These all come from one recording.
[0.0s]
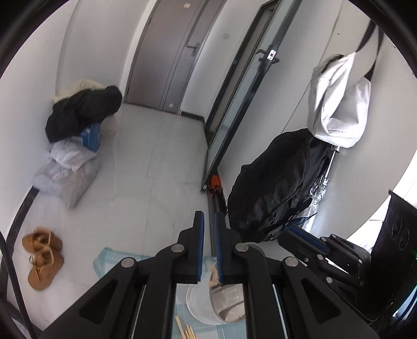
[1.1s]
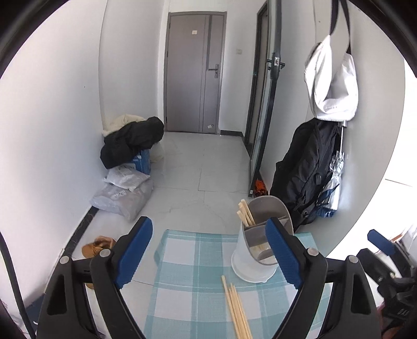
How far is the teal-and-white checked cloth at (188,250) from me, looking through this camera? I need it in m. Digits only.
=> 0.38
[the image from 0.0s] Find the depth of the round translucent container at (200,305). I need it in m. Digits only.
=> 0.19
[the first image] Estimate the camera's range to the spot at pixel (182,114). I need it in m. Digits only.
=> 2.24
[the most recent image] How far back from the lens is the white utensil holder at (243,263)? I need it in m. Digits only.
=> 0.28
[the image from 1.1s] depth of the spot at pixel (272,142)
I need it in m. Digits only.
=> 1.13
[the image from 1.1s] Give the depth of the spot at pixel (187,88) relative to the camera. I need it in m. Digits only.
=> 2.12
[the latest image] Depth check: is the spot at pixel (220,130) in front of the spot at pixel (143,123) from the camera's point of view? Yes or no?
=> no
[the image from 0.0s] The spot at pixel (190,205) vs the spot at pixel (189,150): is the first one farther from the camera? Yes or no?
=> no
